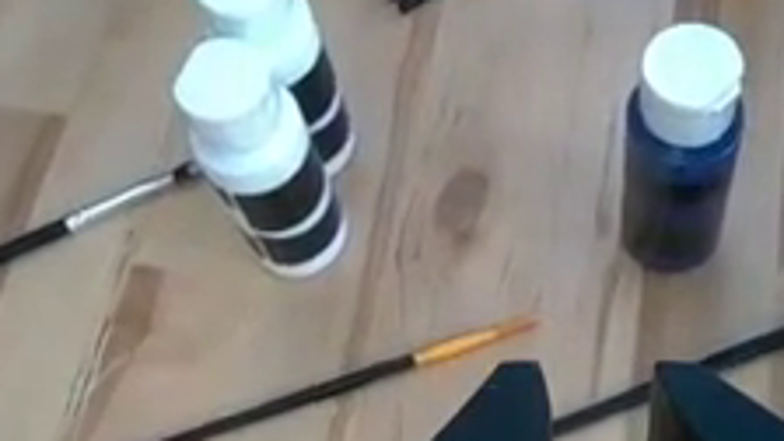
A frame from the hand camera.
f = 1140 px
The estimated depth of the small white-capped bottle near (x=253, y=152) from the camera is 13 inches.
